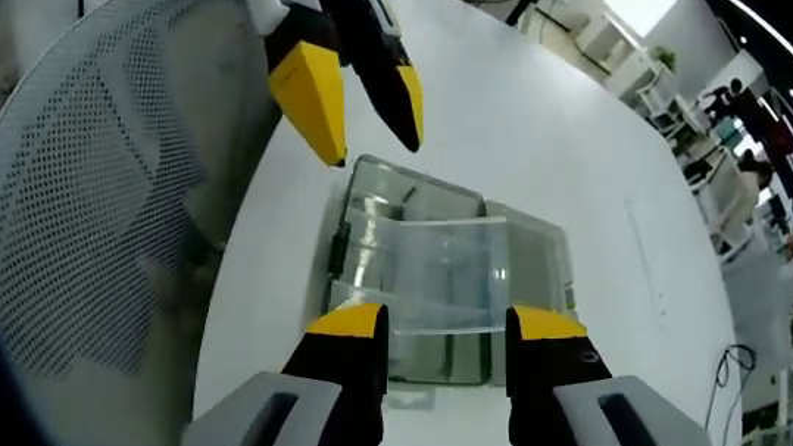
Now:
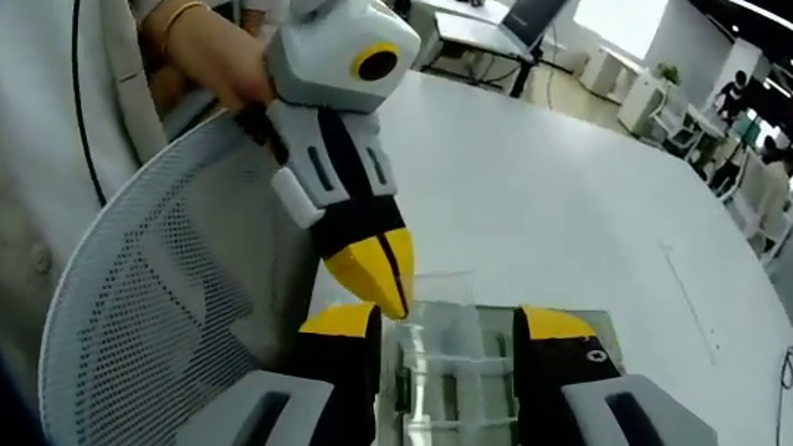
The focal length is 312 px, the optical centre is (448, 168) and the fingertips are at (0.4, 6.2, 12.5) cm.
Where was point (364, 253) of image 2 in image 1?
[316, 59]
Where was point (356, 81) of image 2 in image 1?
out of view
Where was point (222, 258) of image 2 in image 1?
[186, 111]
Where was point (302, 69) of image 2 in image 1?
out of view
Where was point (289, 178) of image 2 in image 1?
out of view
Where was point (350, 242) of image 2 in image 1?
[303, 39]
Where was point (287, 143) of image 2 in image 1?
out of view
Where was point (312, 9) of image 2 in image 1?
out of view
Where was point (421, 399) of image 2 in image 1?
[359, 271]
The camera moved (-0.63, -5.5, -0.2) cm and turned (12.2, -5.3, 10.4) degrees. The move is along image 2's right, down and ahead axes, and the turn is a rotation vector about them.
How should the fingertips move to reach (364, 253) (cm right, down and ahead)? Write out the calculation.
In image 1: (316, 59)
Lens distortion: too large to triangulate
Estimated depth ≈ 14.6 cm
Right of the camera ≈ -4.1 cm
Down from the camera ≈ 4.2 cm
Offset = (right, down, depth) - fingertips = (-4.1, 4.2, 14.6) - (0.4, 6.2, 12.5) = (-4.5, -2.0, 2.1) cm
If I closed now, would that point be between the fingertips? no
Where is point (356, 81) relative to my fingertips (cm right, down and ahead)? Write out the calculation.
In image 1: out of view, so can't triangulate
Estimated depth ≈ 15.9 cm
Right of the camera ≈ -4.9 cm
Down from the camera ≈ -4.7 cm
Offset = (right, down, depth) - fingertips = (-4.9, -4.7, 15.9) - (0.4, 6.2, 12.5) = (-5.3, -10.9, 3.4) cm
If I closed now, would that point be between the fingertips? no
